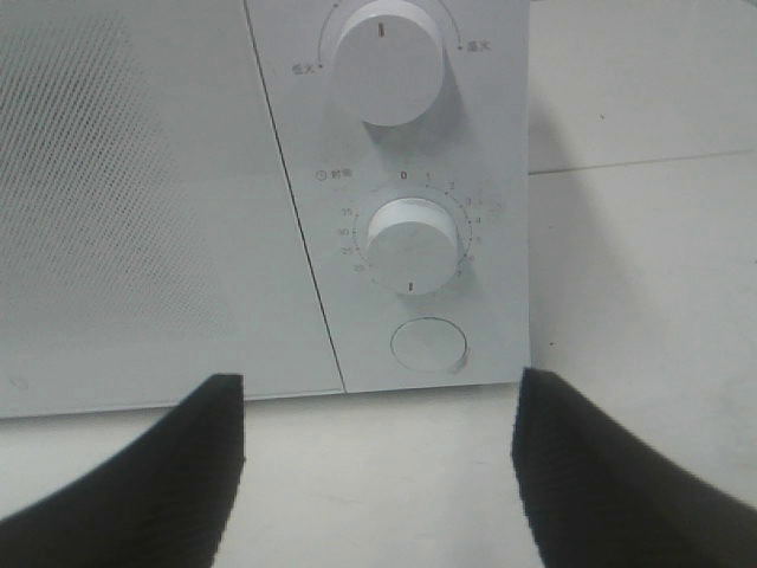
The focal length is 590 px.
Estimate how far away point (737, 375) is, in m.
0.298
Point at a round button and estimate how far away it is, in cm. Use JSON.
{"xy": [427, 346], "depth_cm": 28.2}
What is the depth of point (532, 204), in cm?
47.6
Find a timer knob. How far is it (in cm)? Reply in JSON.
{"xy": [411, 244], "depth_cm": 22.9}
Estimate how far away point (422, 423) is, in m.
0.301
